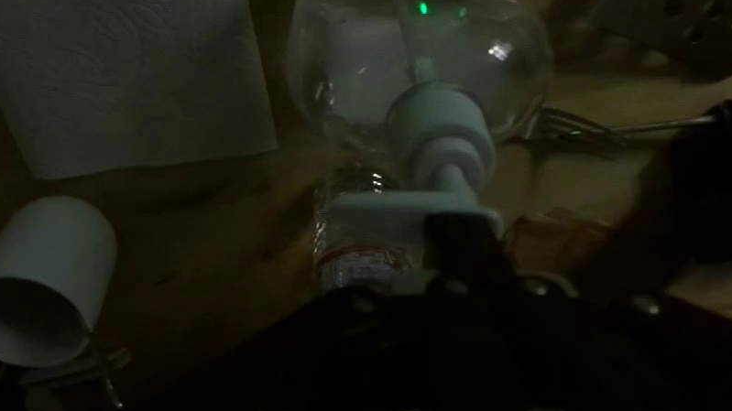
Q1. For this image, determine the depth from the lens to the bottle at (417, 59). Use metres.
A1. 0.228 m

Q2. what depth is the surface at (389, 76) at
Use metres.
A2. 0.230 m

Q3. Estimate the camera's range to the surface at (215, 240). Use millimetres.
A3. 501 mm

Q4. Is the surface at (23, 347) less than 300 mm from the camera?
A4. no

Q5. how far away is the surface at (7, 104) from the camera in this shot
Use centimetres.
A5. 42.1 cm

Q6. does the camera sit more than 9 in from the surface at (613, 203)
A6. yes

